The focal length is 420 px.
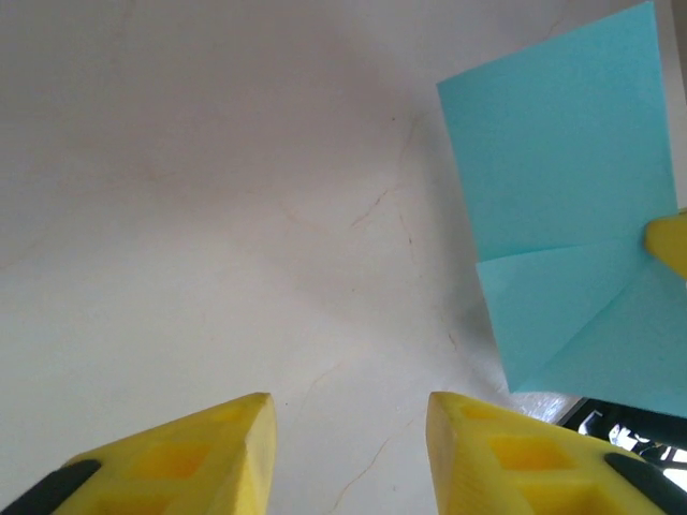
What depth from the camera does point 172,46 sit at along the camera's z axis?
0.632ft

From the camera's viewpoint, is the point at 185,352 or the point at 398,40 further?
the point at 398,40

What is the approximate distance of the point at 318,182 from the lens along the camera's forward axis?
0.232m

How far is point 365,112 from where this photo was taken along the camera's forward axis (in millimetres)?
248

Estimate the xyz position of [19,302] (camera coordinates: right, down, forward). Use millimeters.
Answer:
(-127, 18, 164)

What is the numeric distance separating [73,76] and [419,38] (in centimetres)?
19.9

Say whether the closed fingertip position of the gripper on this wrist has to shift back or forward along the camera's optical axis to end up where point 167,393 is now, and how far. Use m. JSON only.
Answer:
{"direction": "forward", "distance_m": 0.099}

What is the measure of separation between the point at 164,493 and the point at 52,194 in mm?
156

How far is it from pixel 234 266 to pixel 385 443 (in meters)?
0.144

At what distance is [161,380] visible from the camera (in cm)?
19.1

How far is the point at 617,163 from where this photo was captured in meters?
0.201

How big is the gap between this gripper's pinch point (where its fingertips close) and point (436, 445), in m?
0.019

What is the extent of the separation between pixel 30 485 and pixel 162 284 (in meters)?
0.092

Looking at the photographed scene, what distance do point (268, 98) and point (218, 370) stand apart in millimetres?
140

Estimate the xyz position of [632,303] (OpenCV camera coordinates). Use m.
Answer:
(0.150, 0.024, 0.216)

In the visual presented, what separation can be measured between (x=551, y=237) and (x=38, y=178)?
242 millimetres

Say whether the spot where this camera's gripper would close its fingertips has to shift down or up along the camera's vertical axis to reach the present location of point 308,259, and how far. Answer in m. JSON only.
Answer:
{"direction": "up", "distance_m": 0.034}

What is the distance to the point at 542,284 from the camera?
0.236 m

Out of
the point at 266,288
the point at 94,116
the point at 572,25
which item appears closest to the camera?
the point at 94,116

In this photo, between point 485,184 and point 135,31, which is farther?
point 485,184

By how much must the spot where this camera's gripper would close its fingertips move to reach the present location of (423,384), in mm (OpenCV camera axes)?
(50, 48, 179)

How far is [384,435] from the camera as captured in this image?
25.6 centimetres

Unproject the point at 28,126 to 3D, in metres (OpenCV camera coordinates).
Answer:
(-0.125, -0.052, 0.165)

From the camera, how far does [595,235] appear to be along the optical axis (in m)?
0.215

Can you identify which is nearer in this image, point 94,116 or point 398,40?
point 94,116

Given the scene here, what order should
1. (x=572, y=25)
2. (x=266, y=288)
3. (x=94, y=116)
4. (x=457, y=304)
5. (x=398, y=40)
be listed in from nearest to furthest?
(x=94, y=116), (x=266, y=288), (x=398, y=40), (x=457, y=304), (x=572, y=25)

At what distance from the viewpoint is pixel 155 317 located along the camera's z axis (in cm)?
18.9
